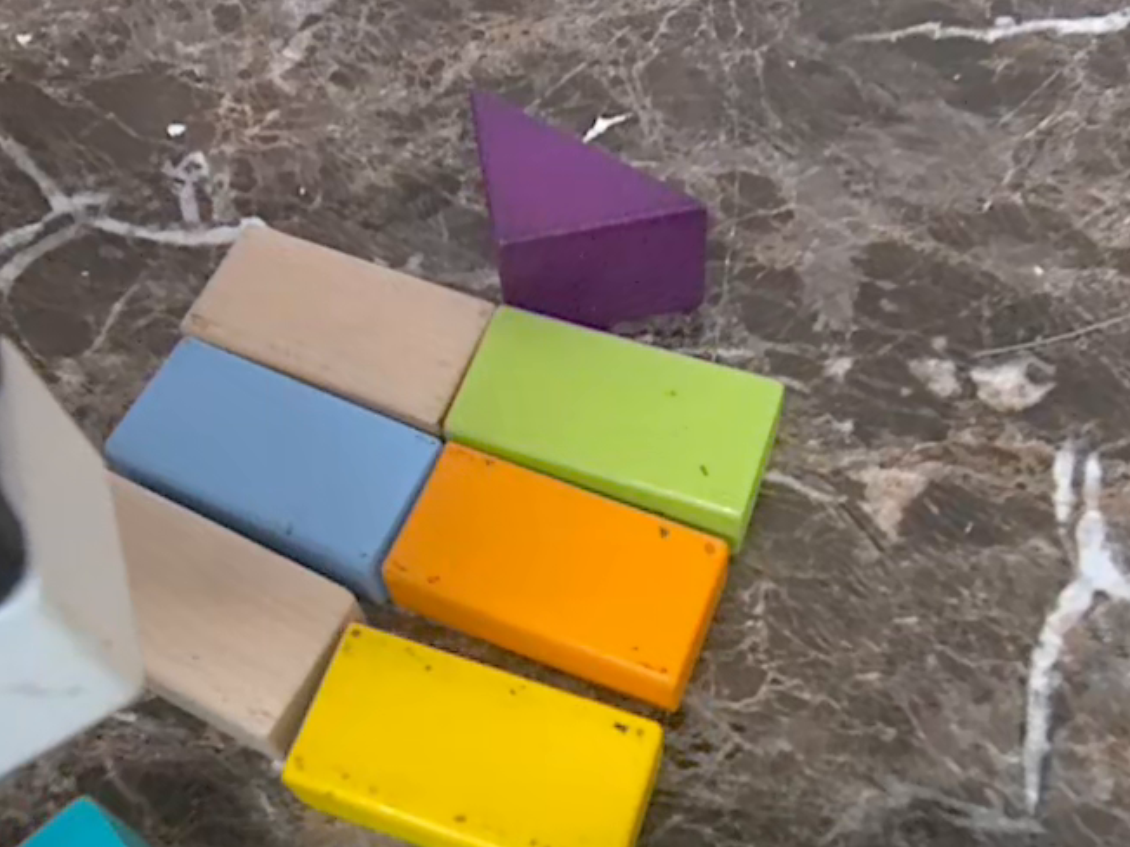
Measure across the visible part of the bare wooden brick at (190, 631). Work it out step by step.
Actual size ~ 3.0 cm
Edges: (157, 694), (241, 538)
Size in the image = sqrt((241 - 157)**2 + (694 - 538)**2) = 177 px
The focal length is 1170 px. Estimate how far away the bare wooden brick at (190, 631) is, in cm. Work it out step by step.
Depth = focal length * actual size / size in the image = 1170 * 3.0 / 177 = 19.8 cm
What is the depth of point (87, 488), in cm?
11.3
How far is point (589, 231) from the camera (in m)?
0.227
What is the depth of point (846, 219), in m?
0.260
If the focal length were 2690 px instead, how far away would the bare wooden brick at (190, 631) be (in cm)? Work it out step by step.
Depth = focal length * actual size / size in the image = 2690 * 3.0 / 177 = 45.6 cm
